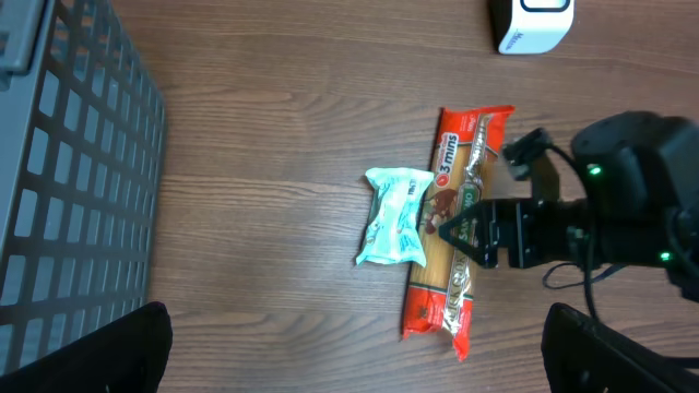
**Question:** Gripper needs to face the grey basket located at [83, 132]. What's the shift across and up/down? Use inches.
**Answer:** 7.7 left, 0.1 up

**Question:** I need the approach-axis distance from the fingertips to the grey basket. Use inches. Digits only.
**Answer:** 7.1

